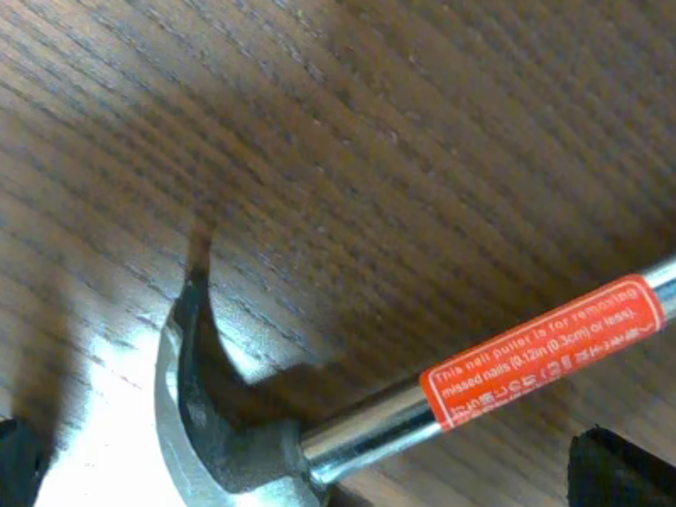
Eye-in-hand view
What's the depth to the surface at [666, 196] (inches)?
3.5
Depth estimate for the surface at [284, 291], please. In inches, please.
3.5
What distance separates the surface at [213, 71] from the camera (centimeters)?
7.6
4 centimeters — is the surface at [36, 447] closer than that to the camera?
no
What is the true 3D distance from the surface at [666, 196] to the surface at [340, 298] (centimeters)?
5.4
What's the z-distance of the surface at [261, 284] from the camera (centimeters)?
8.8
